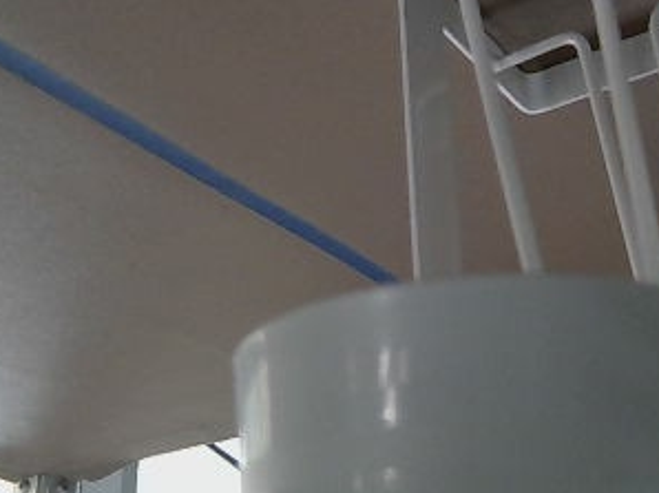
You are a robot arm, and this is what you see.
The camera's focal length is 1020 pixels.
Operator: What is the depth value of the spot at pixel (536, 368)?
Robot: 9.6cm
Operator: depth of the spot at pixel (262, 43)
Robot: 29.8cm
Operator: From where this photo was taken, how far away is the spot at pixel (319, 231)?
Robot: 40.9cm
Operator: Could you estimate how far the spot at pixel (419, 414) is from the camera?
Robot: 9.8cm
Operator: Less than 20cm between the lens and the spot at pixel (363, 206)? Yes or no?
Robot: No
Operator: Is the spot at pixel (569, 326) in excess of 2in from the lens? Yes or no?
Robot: Yes
